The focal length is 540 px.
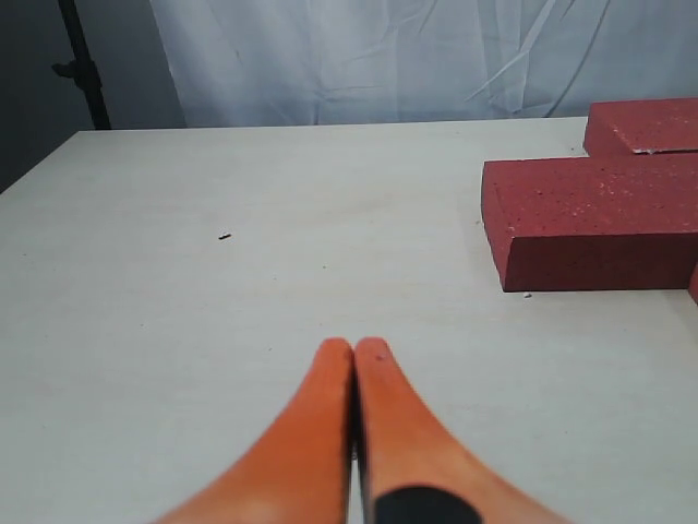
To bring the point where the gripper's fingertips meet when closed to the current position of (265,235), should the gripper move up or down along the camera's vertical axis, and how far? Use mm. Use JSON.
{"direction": "up", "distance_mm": 34}

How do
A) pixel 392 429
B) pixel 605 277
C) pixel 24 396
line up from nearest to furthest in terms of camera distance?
pixel 392 429 < pixel 24 396 < pixel 605 277

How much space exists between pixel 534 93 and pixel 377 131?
0.216 metres

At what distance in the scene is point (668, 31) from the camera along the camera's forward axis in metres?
0.644

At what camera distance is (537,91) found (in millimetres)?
695

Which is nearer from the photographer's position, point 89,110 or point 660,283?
point 660,283

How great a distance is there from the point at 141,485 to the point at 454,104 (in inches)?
22.86

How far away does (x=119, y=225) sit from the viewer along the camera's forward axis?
0.509 m

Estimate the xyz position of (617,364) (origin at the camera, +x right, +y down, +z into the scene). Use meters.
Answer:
(0.168, 0.078, 0.337)

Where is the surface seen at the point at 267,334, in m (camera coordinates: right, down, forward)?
(-0.056, 0.068, 0.376)

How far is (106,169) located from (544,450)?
53.2 cm

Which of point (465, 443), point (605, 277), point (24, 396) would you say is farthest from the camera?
point (605, 277)

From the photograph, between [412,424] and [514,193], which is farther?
[514,193]

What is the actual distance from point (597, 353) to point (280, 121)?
1.730 feet

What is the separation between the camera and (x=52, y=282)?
0.442 meters

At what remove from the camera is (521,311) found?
38.0 centimetres

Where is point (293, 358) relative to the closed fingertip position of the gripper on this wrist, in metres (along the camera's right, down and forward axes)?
(-0.037, 0.048, 0.236)

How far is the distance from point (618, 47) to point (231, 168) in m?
0.487

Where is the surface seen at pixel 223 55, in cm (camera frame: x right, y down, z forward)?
(-16.1, -23.6, 69.9)

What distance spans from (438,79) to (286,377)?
1.588ft

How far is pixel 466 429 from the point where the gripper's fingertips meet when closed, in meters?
0.210

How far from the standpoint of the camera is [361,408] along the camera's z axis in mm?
92

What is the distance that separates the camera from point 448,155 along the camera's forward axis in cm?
59.2

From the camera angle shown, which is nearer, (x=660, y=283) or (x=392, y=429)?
(x=392, y=429)

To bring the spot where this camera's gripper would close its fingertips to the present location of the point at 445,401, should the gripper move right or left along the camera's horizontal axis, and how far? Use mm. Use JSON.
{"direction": "right", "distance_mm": 57}

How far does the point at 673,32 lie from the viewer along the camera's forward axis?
64.4 cm

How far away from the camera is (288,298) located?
40.6 cm
